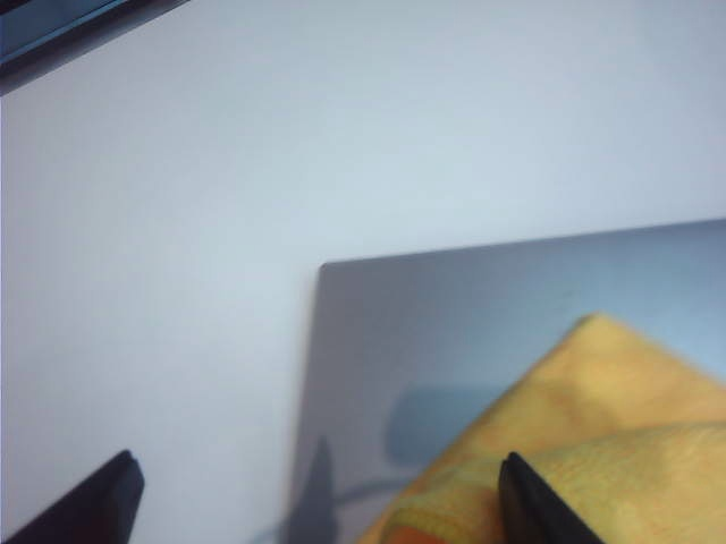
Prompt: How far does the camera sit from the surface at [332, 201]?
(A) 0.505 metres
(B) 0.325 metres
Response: B

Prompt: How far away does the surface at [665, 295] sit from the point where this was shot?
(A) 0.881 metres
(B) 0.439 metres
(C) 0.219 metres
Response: C

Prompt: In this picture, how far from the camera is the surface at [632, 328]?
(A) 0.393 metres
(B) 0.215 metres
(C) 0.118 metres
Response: B

